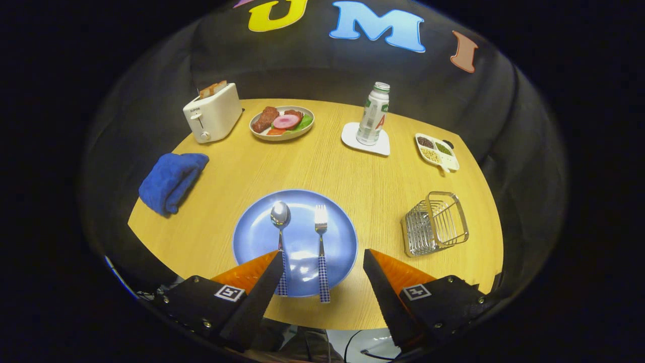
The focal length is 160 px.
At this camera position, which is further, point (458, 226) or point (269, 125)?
point (269, 125)

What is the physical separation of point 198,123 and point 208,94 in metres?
0.114

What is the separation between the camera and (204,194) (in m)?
0.312

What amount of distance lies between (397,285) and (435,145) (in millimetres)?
553

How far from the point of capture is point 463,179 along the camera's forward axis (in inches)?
15.56

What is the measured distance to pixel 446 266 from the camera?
0.234 meters

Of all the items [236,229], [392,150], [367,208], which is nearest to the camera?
[236,229]

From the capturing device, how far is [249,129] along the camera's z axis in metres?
0.486

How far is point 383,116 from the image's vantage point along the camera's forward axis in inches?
14.05

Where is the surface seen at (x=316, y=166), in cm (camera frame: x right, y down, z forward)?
(-2.3, -6.0, 38.4)

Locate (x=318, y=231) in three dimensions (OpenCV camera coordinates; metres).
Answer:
(-0.014, 0.085, 0.273)

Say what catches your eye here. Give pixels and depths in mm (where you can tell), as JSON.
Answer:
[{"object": "bottle", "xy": [374, 114], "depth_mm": 351}, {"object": "folded blue cloth", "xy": [171, 182]}, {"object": "small divided dish", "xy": [437, 151], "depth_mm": 437}, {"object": "wire cutlery holder", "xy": [435, 223]}, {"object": "fork", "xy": [320, 230], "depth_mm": 274}, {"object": "blue plate", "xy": [257, 237], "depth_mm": 254}]

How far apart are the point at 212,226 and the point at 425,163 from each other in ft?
1.860

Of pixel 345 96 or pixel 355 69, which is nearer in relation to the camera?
pixel 355 69

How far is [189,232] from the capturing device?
0.244m

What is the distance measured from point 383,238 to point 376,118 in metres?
0.312

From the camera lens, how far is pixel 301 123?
47.1cm

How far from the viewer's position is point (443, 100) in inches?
18.07
